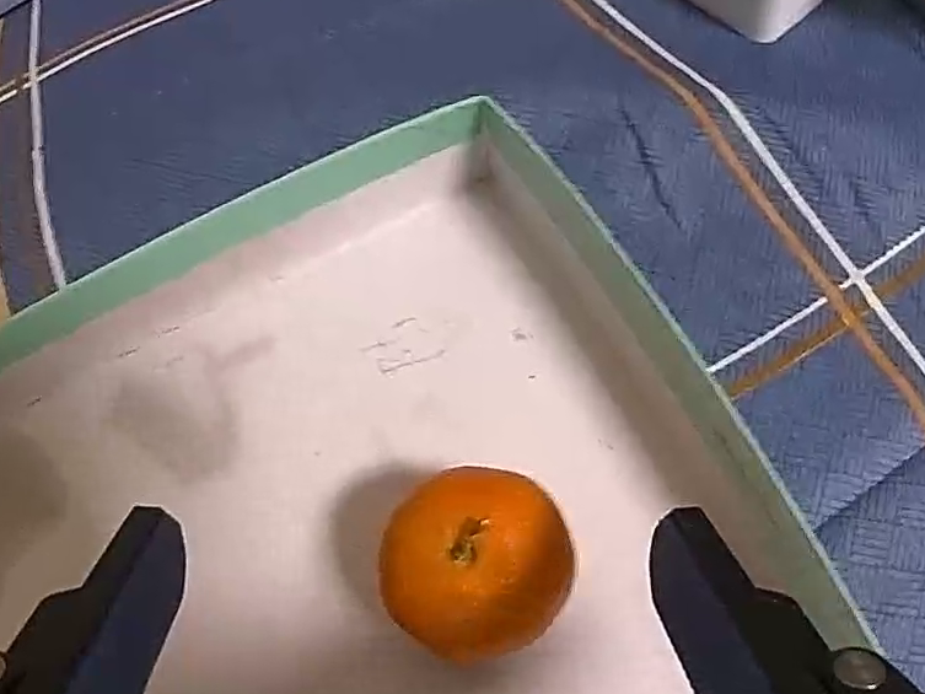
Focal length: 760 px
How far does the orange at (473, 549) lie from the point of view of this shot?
13.3 cm
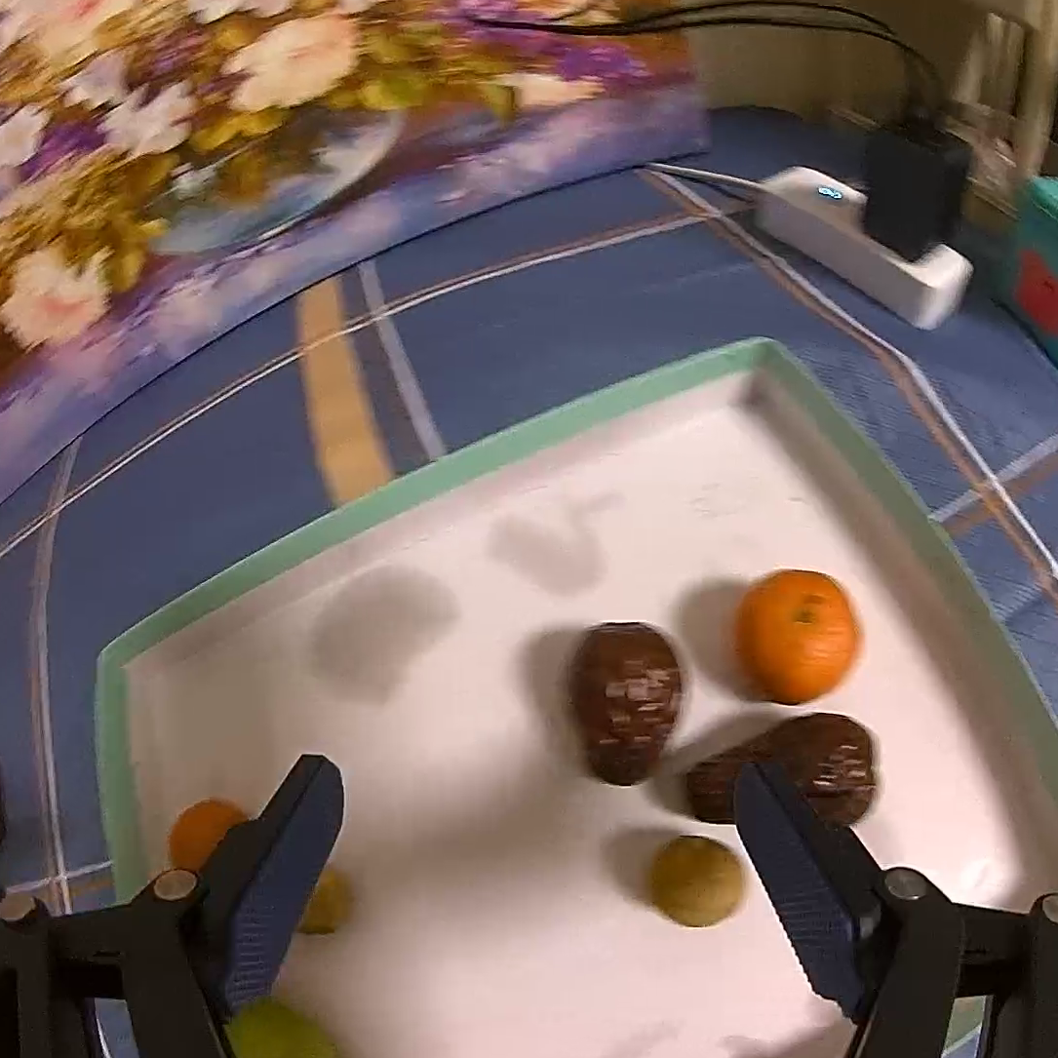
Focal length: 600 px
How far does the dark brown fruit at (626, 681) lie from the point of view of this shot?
15.7 cm
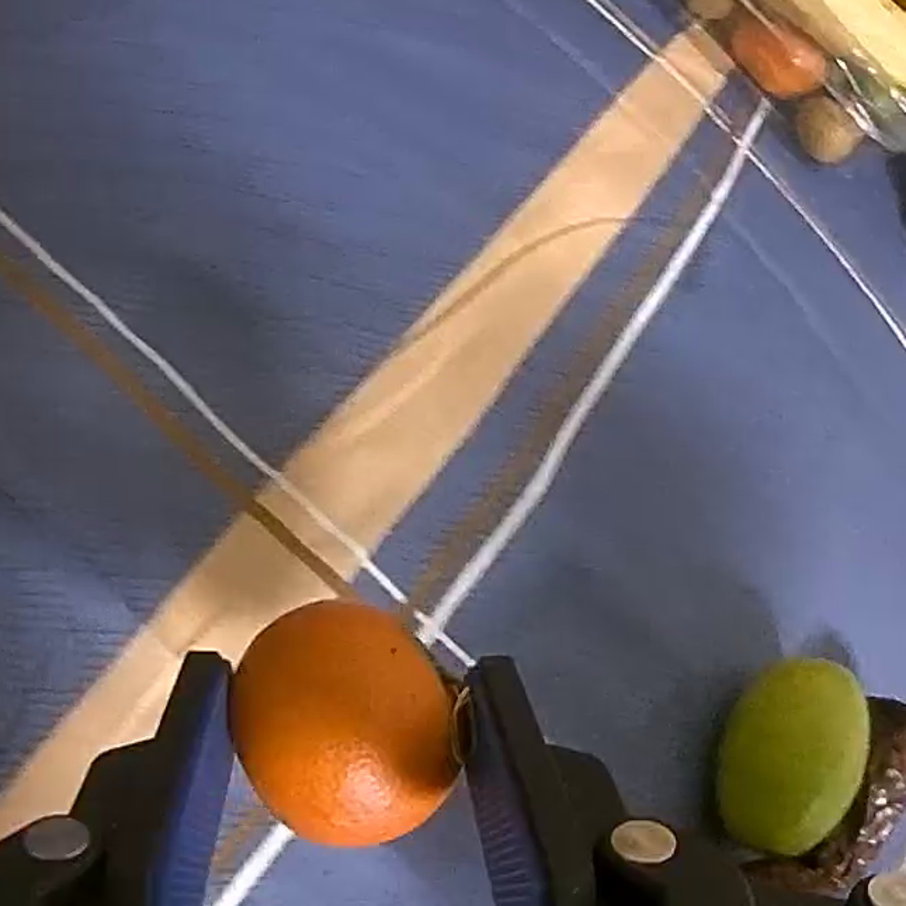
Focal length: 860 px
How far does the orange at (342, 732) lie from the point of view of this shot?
10.5 cm
